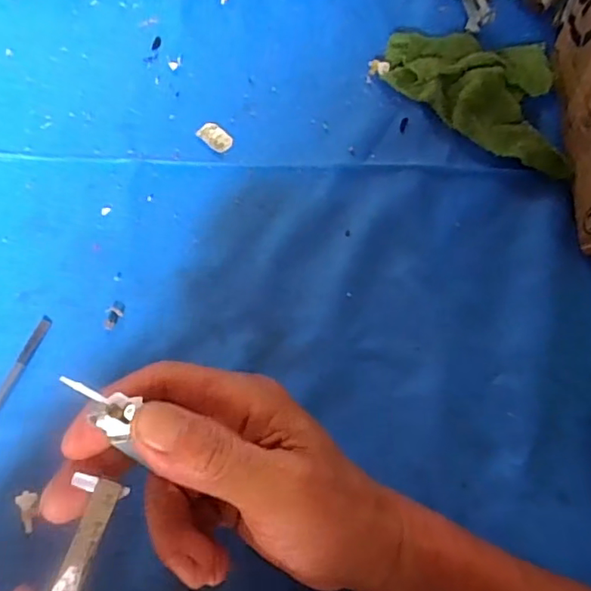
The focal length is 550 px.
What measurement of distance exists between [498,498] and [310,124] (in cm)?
27.3

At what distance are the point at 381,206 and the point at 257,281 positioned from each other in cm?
10.1

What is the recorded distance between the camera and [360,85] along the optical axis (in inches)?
16.42

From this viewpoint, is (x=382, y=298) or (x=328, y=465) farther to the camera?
(x=382, y=298)

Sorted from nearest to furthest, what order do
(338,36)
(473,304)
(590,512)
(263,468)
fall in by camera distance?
(263,468) → (590,512) → (473,304) → (338,36)

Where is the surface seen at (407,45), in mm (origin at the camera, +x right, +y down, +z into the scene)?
(88, -196, 431)

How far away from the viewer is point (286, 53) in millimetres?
426

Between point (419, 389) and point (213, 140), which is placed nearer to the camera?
point (419, 389)

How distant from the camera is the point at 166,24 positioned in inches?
16.59

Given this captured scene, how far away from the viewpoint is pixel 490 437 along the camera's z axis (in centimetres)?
31.3

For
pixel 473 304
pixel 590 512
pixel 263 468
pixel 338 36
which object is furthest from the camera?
pixel 338 36

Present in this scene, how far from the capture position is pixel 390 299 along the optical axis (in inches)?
13.61

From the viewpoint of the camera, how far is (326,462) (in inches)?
8.50

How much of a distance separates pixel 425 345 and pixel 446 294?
0.133ft

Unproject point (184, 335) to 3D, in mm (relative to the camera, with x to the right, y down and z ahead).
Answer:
(-66, 24, 325)

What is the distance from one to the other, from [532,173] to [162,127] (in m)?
0.26

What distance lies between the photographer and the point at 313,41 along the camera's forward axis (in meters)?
0.43

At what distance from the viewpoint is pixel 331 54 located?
0.43m

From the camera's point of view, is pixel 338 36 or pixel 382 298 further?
pixel 338 36

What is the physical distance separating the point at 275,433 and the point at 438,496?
0.417ft

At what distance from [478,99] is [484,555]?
0.31 m

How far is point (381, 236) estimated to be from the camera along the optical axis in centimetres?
36.3

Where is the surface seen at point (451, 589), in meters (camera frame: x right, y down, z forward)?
(0.064, 0.120, 0.225)
